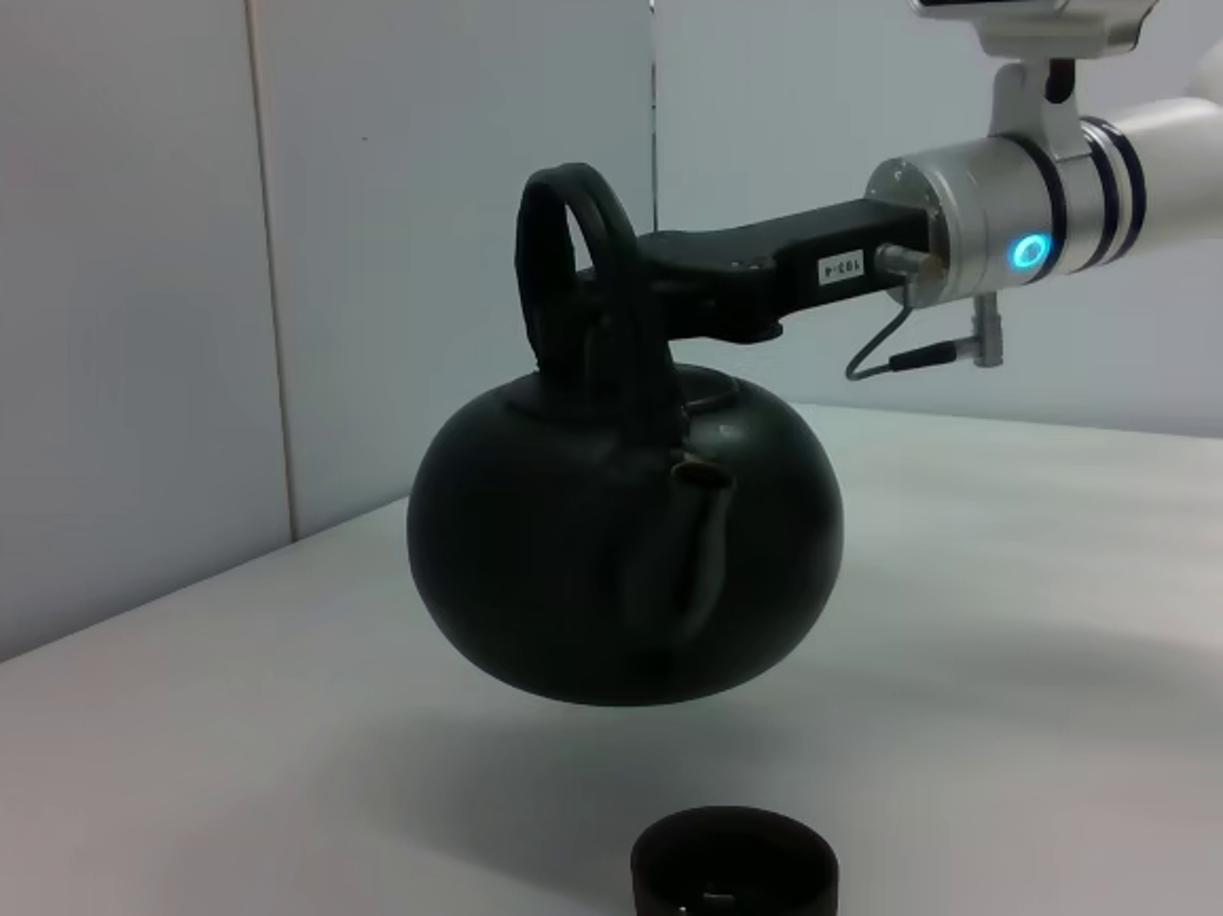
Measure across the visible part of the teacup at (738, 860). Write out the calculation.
True size ≈ 5.2 cm
Endpoints: (631, 860), (836, 860)
Size in the image = 836 - 631 = 205 px
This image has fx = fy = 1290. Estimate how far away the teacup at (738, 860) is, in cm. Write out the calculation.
Distance from the camera = focal length · true size / size in the image = 1290 · 5.2 / 205 = 32.7 cm
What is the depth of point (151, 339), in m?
0.600
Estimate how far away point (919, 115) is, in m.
0.876
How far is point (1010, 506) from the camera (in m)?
0.695
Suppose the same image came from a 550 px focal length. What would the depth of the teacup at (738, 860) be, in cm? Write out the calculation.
Distance from the camera = focal length · true size / size in the image = 550 · 5.2 / 205 = 14.0 cm
